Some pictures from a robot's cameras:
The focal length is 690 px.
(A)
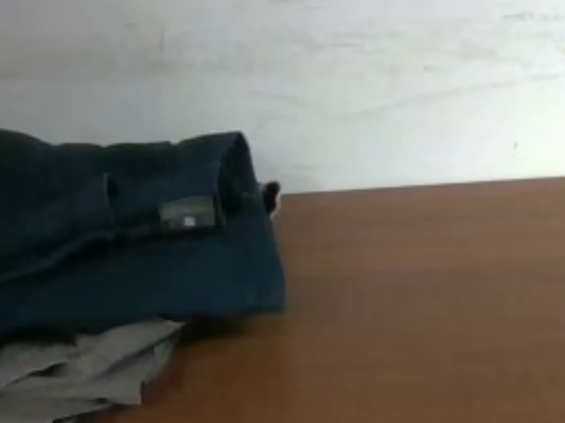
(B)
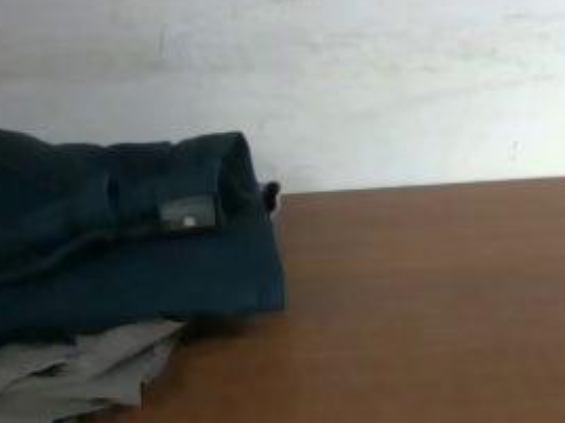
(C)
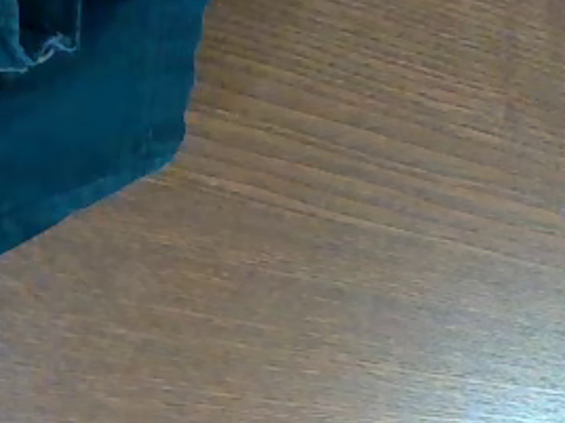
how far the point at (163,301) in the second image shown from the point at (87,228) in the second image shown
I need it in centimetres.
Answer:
6.8 cm
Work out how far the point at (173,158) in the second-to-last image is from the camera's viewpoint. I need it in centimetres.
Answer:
51.6 cm
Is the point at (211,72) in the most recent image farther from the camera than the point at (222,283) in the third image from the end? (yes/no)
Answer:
No
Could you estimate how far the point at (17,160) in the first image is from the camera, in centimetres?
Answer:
52.5 cm
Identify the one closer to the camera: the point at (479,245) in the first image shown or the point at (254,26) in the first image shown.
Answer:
The point at (479,245) in the first image shown
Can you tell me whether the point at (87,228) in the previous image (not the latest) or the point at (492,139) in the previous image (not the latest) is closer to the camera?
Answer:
The point at (87,228) in the previous image (not the latest)
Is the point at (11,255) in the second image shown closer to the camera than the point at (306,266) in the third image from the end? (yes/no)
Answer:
Yes
